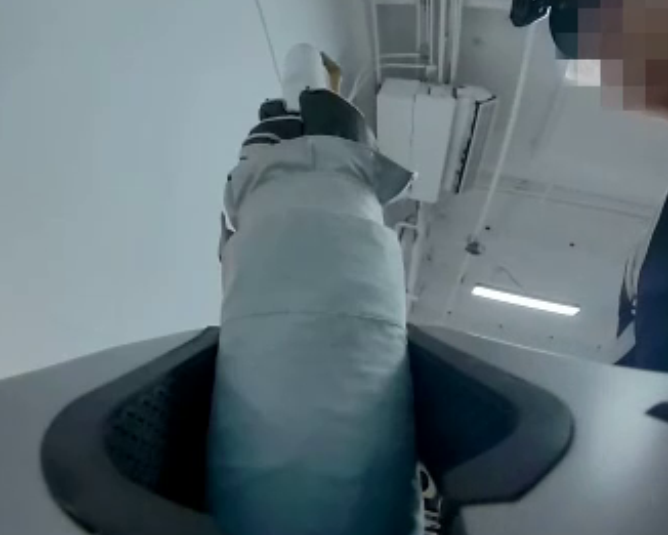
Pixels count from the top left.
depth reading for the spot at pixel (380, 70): 1.8 meters
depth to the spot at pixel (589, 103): 1.8 meters
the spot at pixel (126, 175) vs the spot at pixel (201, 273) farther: The spot at pixel (201, 273)
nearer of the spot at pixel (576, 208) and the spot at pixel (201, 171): The spot at pixel (201, 171)
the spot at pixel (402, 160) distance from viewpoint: 2.2 meters
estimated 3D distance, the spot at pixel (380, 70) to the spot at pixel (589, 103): 1.7 meters
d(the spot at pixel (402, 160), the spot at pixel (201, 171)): 1.7 meters
